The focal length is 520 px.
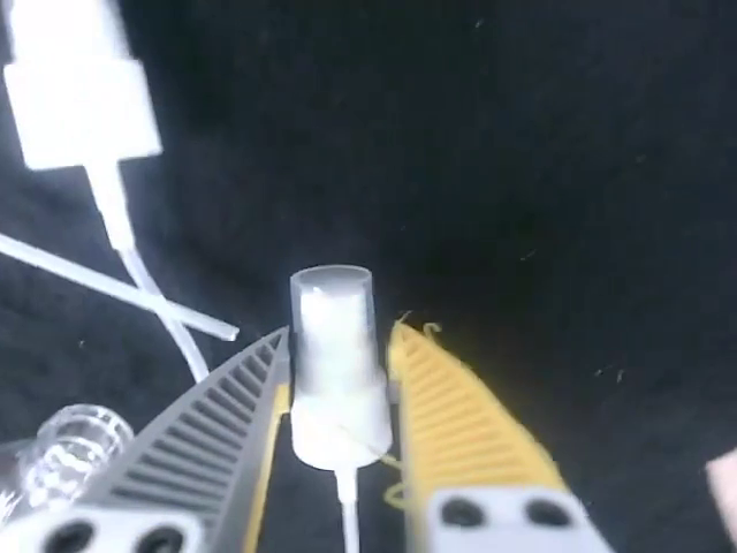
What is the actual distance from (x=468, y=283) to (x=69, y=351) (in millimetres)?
100

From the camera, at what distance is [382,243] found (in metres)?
0.122

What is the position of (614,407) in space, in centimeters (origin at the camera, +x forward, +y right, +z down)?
(13.4, 6.6, 3.5)

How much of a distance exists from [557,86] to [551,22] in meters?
0.013

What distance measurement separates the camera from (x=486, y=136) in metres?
0.114

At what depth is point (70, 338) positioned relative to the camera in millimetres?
130

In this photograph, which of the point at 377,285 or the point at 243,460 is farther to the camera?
the point at 377,285

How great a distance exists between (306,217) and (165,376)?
5.6 centimetres

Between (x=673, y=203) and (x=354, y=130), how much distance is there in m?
0.074

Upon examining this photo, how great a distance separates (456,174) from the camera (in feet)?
0.382

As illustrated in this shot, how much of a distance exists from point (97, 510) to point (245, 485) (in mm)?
24

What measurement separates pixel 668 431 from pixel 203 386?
0.384ft

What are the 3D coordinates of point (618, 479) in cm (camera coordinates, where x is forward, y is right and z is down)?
(14.0, 7.1, 5.6)

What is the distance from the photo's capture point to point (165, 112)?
0.367 ft

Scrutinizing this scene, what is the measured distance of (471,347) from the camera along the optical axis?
0.425 ft

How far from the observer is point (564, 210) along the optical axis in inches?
4.68

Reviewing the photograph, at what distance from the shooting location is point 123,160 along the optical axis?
4.55 inches

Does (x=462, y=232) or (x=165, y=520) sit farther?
(x=462, y=232)

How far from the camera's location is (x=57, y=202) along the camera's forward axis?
119 mm

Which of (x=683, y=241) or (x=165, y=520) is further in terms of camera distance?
(x=683, y=241)

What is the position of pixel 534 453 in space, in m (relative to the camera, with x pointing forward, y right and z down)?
(0.092, 0.032, 0.032)
